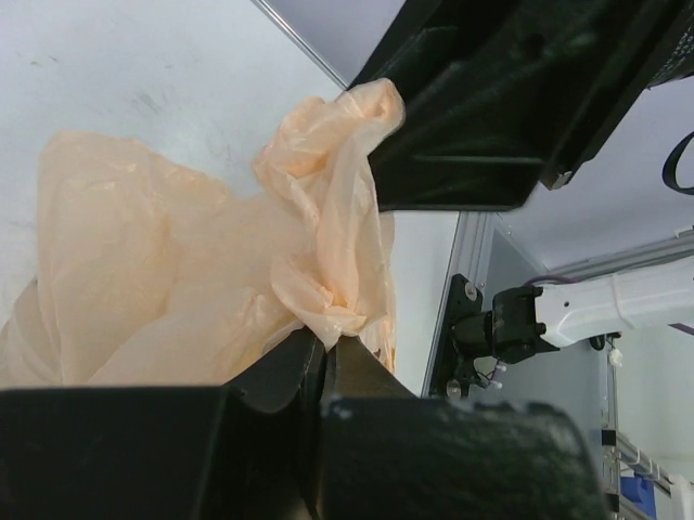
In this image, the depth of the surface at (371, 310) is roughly 11.7 cm.
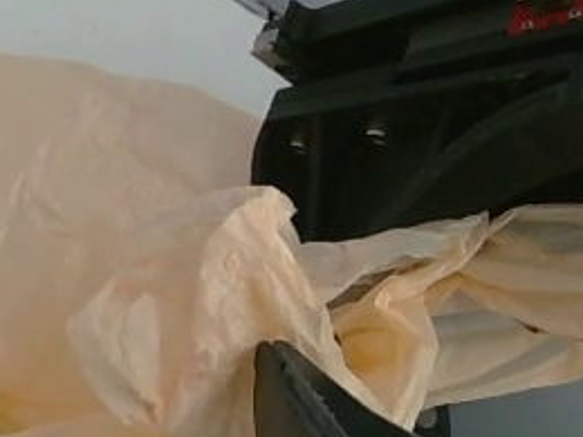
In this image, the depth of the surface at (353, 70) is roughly 23.4 cm.
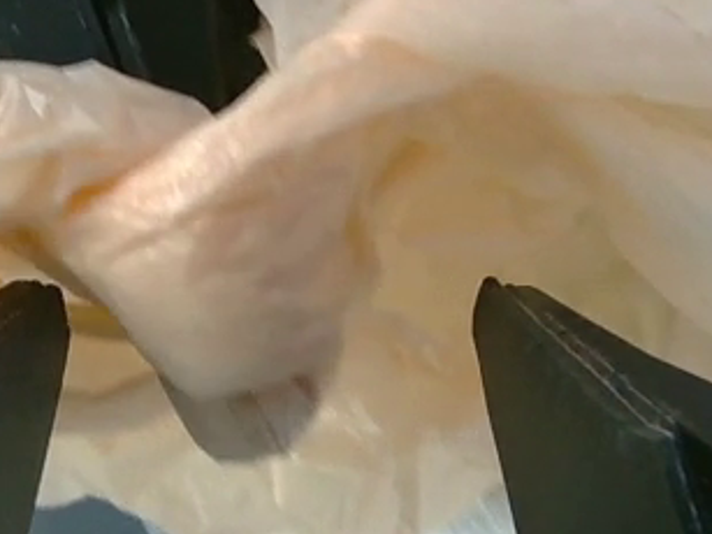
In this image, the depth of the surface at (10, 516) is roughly 12.4 cm.
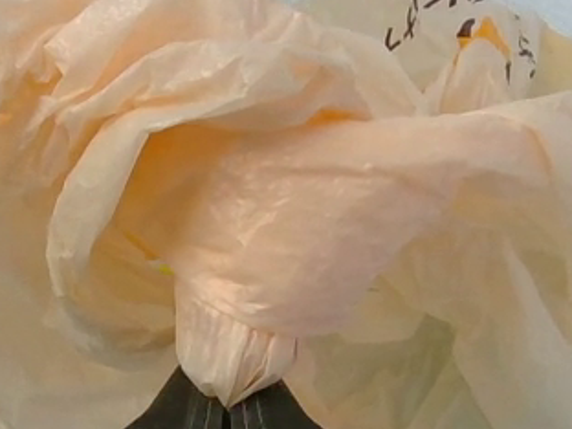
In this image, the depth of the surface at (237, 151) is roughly 10.5 cm.
